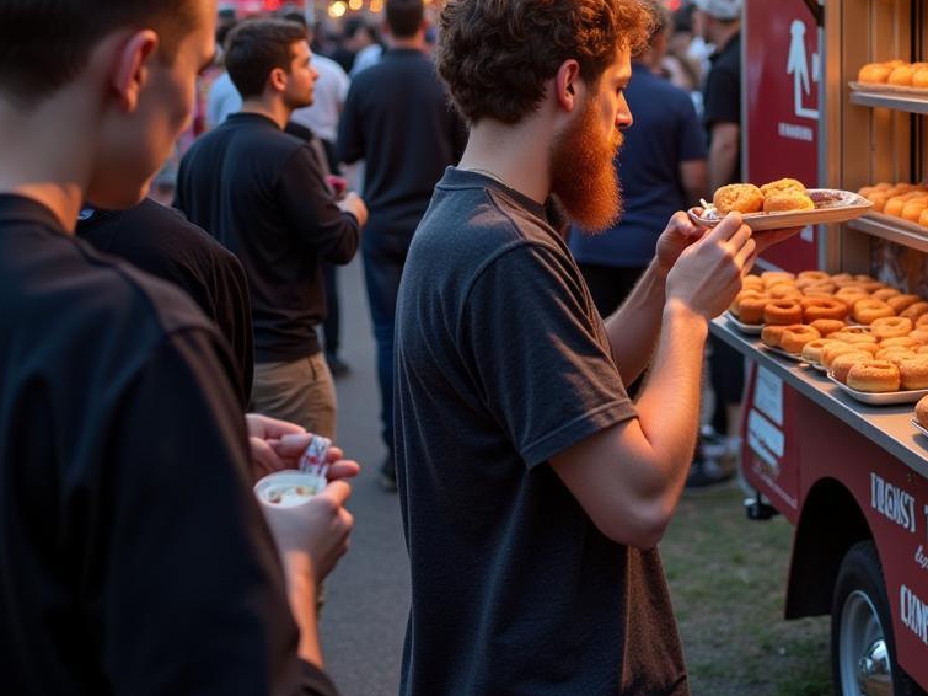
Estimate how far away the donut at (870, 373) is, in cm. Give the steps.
Endpoints: (846, 375), (900, 375)
Real size ≈ 14.5 cm
Apparent size = 900 - 846 = 54 px
Focal length ≈ 1320 px
Depth = focal length × real size / apparent size = 1320 × 14.5 / 54 = 354.4 cm
